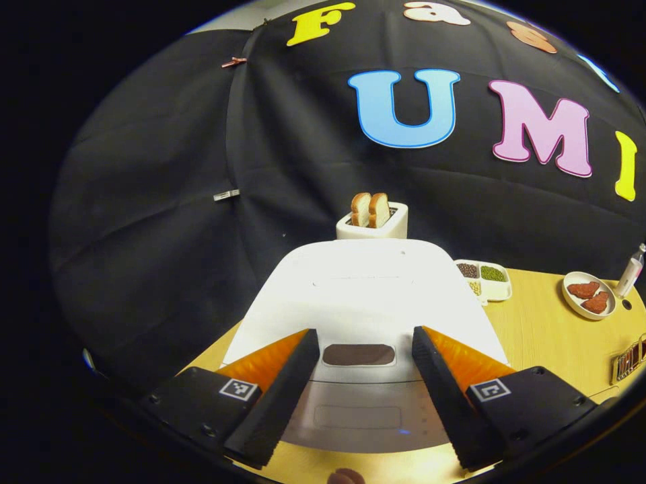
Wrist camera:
Now determine: the spot at pixel x=465, y=213 or the spot at pixel x=417, y=214, which is farther from the camera?
(A) the spot at pixel x=465, y=213 (B) the spot at pixel x=417, y=214

(B)

How far does the spot at pixel x=479, y=216 lie from the point of view of this shot?
(A) 0.188 m (B) 0.117 m (C) 0.304 m (D) 0.490 m

(D)

the spot at pixel x=295, y=165 or the spot at pixel x=407, y=188 nearer to camera
(A) the spot at pixel x=407, y=188 (B) the spot at pixel x=295, y=165

(A)

What depth does the camera see the spot at pixel x=186, y=203 at?
(A) 0.176 m (B) 0.091 m (C) 0.661 m (D) 0.341 m

(C)

Judging from the image, how far is the spot at pixel x=186, y=203 from the spot at pixel x=465, y=213?
(A) 1.721 m (B) 0.921 m

(B)

